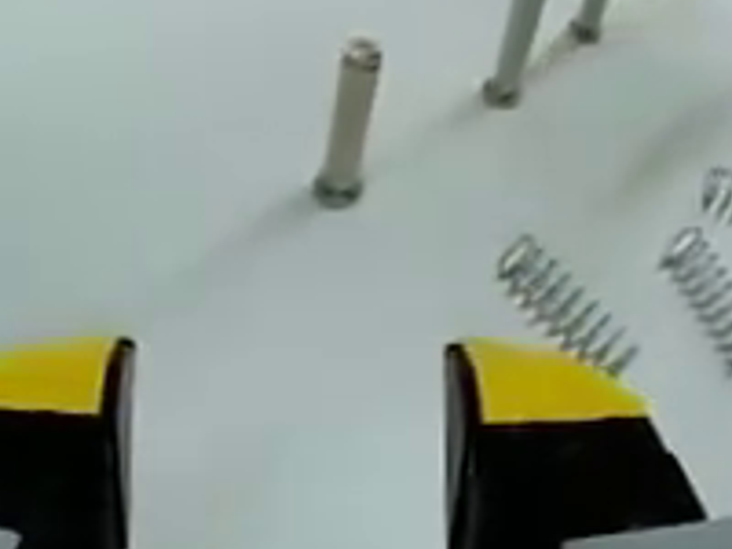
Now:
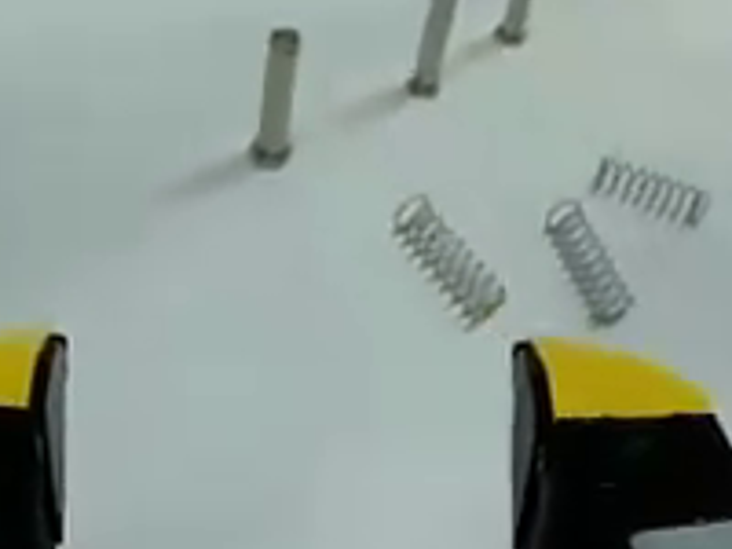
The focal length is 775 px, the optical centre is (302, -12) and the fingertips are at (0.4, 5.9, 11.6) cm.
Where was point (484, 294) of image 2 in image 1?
[610, 346]
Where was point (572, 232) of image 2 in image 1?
[693, 261]
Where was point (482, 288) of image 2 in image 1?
[604, 340]
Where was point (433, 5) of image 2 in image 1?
[516, 2]
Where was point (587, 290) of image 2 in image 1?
[718, 331]
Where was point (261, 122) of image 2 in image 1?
[328, 153]
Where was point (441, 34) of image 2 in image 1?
[525, 36]
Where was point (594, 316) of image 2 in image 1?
[728, 360]
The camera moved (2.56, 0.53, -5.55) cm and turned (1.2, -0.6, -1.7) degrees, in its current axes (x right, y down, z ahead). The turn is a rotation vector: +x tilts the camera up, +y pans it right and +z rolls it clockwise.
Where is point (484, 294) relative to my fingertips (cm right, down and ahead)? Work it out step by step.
Match in image 1: (610, 346)
Lens distortion: too large to triangulate
Depth ≈ 25.3 cm
Right of the camera ≈ 6.4 cm
Down from the camera ≈ 10.8 cm
Offset = (right, down, depth) - fingertips = (6.4, 10.8, 25.3) - (0.4, 5.9, 11.6) = (6.0, 4.9, 13.7) cm
Between the fingers? no
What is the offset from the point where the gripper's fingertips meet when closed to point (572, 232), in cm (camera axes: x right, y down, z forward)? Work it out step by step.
Match in image 1: (693, 261)
Lens distortion: too large to triangulate
Depth ≈ 28.0 cm
Right of the camera ≈ 10.6 cm
Down from the camera ≈ 9.6 cm
Offset = (right, down, depth) - fingertips = (10.6, 9.6, 28.0) - (0.4, 5.9, 11.6) = (10.2, 3.7, 16.4) cm
Between the fingers? no
